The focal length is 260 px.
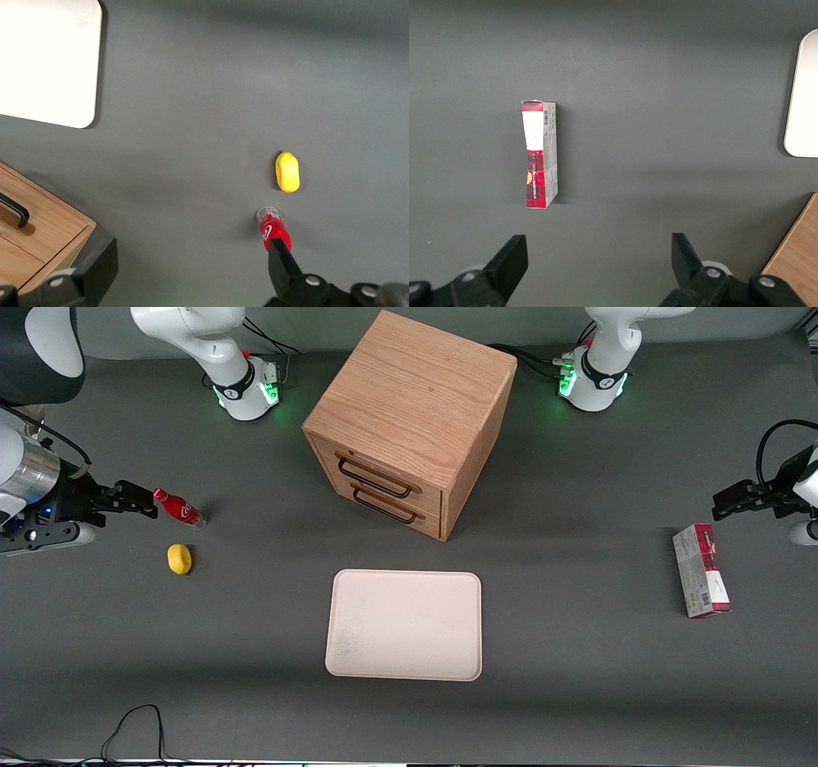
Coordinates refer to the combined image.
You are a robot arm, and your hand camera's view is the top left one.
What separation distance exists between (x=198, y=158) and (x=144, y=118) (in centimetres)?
14.6

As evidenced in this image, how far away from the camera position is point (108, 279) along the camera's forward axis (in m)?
0.127

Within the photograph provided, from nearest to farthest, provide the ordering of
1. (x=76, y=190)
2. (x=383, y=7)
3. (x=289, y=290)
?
(x=289, y=290) → (x=383, y=7) → (x=76, y=190)

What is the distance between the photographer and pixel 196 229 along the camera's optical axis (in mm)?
608

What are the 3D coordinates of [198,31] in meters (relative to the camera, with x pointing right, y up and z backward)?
(-0.011, 0.244, -0.514)

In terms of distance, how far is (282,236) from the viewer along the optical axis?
487mm

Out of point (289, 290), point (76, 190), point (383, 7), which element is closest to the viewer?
point (289, 290)

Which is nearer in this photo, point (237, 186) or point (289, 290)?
point (289, 290)

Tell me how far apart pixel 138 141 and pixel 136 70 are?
0.149 m

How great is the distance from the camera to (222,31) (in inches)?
20.18

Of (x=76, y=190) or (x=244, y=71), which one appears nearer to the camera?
(x=244, y=71)

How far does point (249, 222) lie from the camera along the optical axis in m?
0.600

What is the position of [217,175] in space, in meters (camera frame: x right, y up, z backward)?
(0.028, -0.049, -0.578)

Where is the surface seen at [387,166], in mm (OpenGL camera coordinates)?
(406, -30, -562)

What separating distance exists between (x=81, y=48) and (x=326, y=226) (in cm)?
66.7

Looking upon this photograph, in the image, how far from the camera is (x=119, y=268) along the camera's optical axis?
0.639 meters

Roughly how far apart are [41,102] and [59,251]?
0.313 meters

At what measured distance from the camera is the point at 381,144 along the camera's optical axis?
551 mm

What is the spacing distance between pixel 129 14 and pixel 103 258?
51.7 centimetres

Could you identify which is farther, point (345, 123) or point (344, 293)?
point (345, 123)

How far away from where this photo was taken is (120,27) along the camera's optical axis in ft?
1.693

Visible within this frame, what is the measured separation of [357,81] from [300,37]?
0.149 metres

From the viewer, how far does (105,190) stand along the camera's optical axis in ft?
1.954
